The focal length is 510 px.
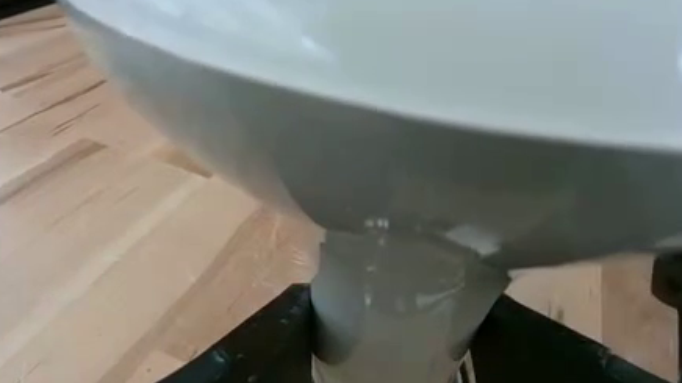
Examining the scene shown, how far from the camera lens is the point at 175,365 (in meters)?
0.19

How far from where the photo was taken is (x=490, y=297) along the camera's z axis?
0.08 metres

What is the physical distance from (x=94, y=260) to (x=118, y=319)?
3.8 cm

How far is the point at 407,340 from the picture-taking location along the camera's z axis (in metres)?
0.08

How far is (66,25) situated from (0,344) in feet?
1.09

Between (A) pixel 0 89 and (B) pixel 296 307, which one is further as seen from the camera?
(A) pixel 0 89

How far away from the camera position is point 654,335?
0.24m

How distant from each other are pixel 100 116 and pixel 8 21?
0.613ft

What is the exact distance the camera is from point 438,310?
7.5cm

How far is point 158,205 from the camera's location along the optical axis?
0.27 meters

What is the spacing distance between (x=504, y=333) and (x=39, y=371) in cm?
17.4

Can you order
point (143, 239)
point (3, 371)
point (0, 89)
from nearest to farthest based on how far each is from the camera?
point (3, 371)
point (143, 239)
point (0, 89)

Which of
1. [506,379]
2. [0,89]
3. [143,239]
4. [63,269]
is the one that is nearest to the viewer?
[506,379]

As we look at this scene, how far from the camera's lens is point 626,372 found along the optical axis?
6.6 cm

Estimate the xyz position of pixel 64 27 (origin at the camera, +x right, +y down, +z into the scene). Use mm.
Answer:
(-234, -139, 430)

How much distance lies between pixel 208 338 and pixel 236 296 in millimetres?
26

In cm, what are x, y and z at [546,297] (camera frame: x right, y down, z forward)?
(10.4, 5.4, 25.4)

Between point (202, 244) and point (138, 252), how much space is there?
30 millimetres

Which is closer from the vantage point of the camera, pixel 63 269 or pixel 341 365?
pixel 341 365

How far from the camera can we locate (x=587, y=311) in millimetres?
250

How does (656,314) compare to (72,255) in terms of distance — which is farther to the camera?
(656,314)

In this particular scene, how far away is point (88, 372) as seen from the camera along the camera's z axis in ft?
0.60

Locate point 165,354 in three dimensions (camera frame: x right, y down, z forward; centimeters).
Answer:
(-6.9, 6.4, 19.4)
